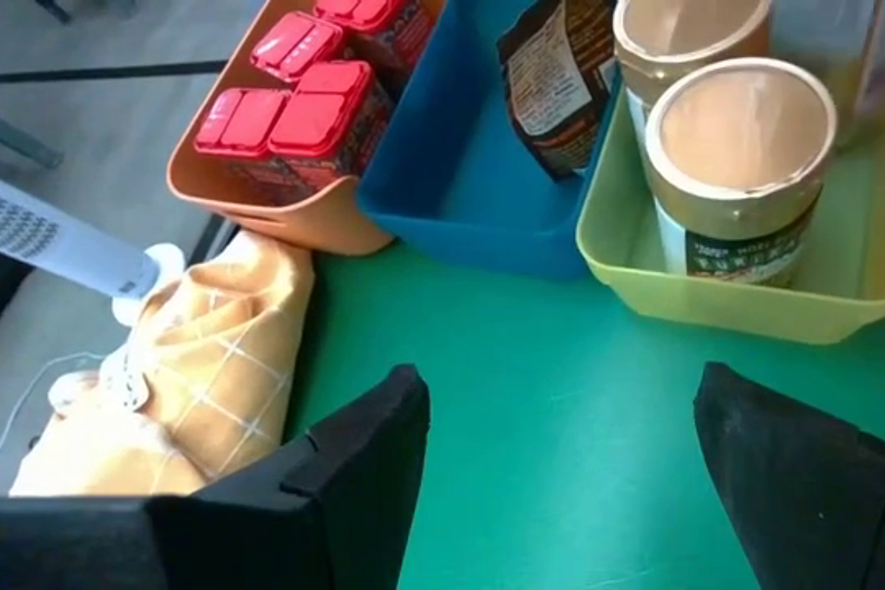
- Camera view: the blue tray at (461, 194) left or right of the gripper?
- Left.
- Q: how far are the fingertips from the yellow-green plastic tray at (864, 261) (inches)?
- 8.3 inches.
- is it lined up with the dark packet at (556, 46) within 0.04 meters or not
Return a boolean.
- False
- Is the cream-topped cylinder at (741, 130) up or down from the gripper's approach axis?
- Up.
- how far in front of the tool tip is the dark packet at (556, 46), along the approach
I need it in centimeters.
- 17.9 centimeters.
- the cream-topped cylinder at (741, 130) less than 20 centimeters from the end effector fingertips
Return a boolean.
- True
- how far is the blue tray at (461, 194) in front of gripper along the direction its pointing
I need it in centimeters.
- 25.3 centimeters.
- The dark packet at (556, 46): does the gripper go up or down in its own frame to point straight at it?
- Up.
